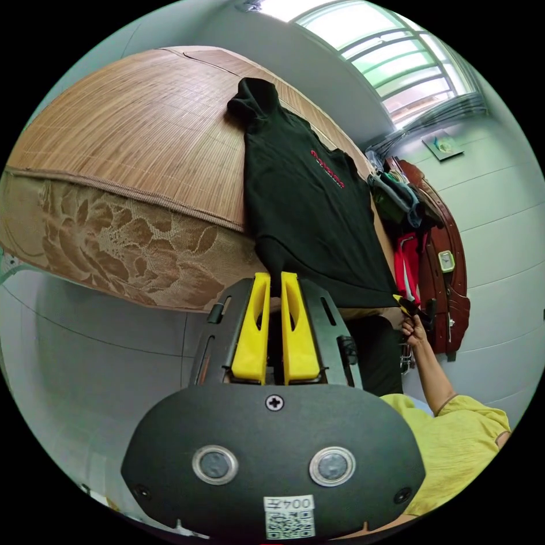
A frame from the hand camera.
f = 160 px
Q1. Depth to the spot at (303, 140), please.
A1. Around 45.6 cm.

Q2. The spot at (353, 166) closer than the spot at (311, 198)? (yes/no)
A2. no

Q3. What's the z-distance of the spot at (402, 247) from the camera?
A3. Close to 109.8 cm.

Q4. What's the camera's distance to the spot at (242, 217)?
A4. Roughly 27.4 cm.

